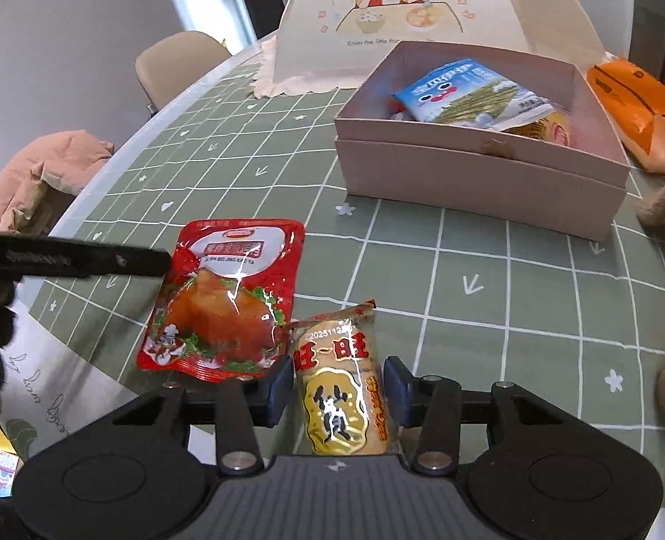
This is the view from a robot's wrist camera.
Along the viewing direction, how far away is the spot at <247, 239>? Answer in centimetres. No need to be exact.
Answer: 23 centimetres from the camera.
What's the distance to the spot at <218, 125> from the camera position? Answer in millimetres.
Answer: Approximately 403 millimetres.
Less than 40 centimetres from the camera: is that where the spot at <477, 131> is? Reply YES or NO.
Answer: YES
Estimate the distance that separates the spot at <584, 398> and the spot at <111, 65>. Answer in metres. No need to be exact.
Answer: It comes to 2.53 metres.
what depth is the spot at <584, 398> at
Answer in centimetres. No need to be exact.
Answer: That's 13 centimetres.
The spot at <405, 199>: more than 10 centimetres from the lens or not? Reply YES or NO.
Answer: YES
